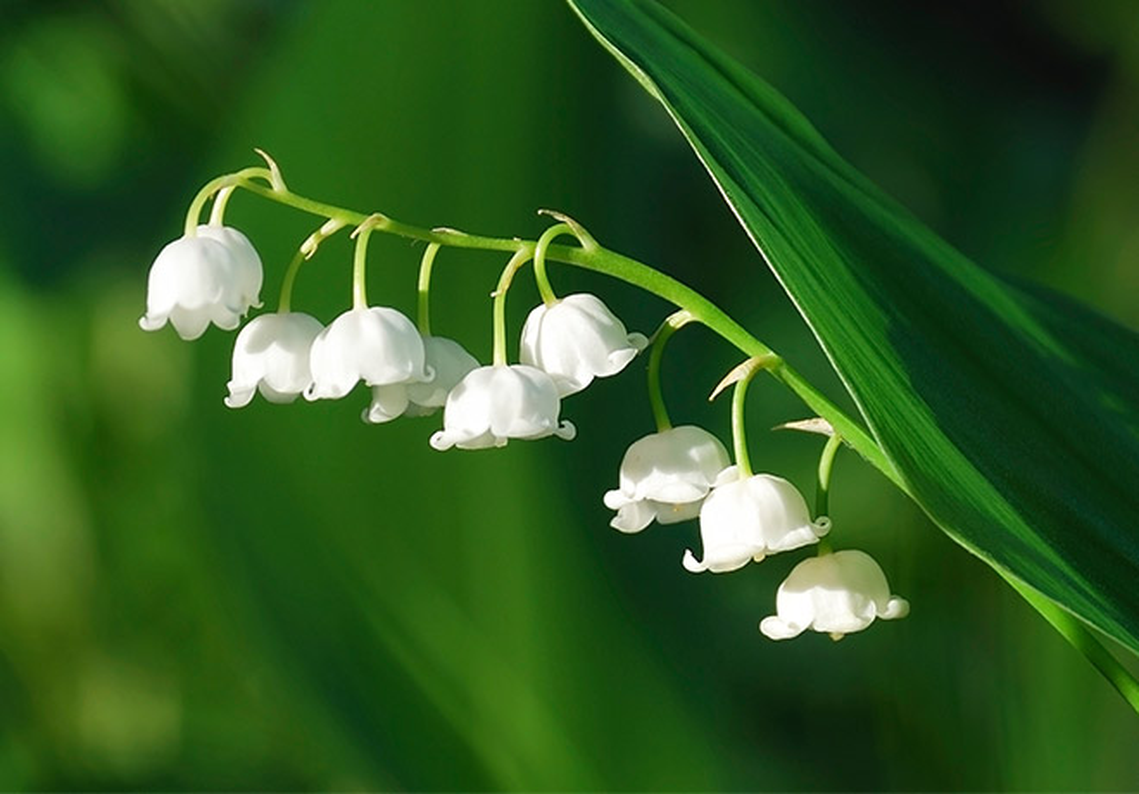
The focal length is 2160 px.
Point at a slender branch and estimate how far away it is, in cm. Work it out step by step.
Pixel: (634, 278)
Edges: (235, 180), (908, 491)
Apparent size = √((908 - 235)² + (491 - 180)²) = 741 px
Actual size ≈ 4.2 cm
Distance from the camera = focal length × actual size / apparent size = 2160 × 4.2 / 741 = 12.2 cm
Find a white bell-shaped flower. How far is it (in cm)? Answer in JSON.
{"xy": [832, 598], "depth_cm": 13.1}
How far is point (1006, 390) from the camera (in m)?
0.133
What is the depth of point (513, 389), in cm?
12.6
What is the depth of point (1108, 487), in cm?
13.1
